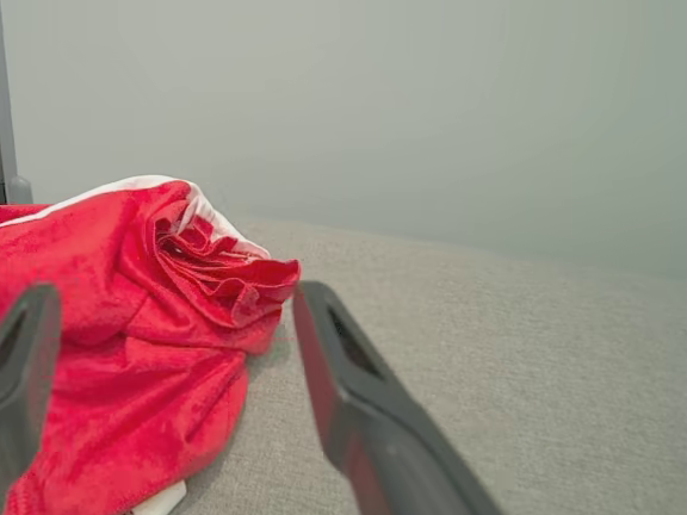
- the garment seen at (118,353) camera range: 26 cm
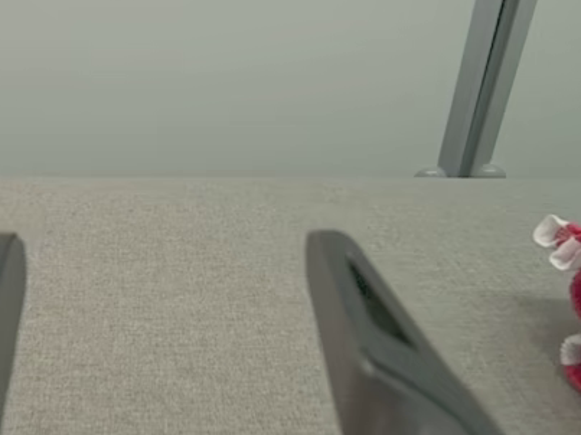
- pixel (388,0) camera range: 75 cm
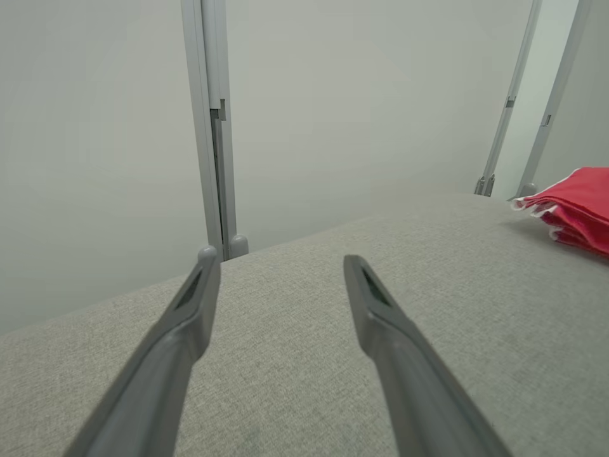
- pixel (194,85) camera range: 49 cm
